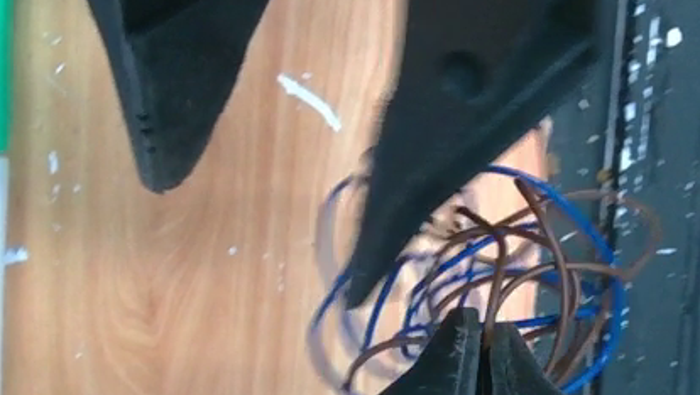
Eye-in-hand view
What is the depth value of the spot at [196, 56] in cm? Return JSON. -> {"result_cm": 16.7}
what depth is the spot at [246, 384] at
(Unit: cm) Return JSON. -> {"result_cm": 33.3}
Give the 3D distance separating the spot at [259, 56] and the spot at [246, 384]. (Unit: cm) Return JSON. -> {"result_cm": 14.3}
